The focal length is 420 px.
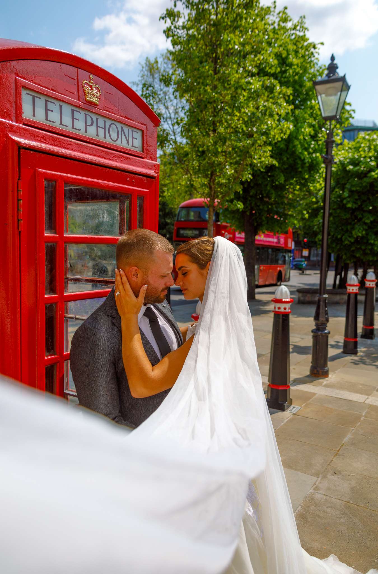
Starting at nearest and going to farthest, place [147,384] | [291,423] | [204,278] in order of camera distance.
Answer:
[147,384], [204,278], [291,423]

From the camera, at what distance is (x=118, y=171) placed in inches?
98.3

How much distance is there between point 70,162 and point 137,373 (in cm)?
117

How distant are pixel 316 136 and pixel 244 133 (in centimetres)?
426

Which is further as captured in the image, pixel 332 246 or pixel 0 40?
pixel 332 246

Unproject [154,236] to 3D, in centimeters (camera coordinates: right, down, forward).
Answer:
(-16, -24, 199)

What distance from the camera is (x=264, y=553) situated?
6.31ft

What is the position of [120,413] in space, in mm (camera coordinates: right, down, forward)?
(-314, 582, 1933)

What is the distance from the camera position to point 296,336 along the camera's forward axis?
9508 millimetres

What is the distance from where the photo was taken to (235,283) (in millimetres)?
2039

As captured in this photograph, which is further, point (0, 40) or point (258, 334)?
point (258, 334)

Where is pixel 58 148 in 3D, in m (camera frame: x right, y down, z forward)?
(-0.65, -0.69, 2.10)

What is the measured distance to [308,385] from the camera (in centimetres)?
602

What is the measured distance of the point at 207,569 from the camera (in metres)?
1.12

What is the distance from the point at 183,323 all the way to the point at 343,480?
281 inches

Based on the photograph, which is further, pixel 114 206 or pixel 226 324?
pixel 114 206

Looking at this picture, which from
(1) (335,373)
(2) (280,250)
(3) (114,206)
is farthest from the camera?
(2) (280,250)

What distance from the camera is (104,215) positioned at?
2.54 meters

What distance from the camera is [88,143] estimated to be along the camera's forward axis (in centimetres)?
229

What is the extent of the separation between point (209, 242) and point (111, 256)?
785mm

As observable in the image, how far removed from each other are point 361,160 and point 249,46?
5999 millimetres

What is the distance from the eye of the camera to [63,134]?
7.02 ft

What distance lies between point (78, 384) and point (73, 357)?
0.12m
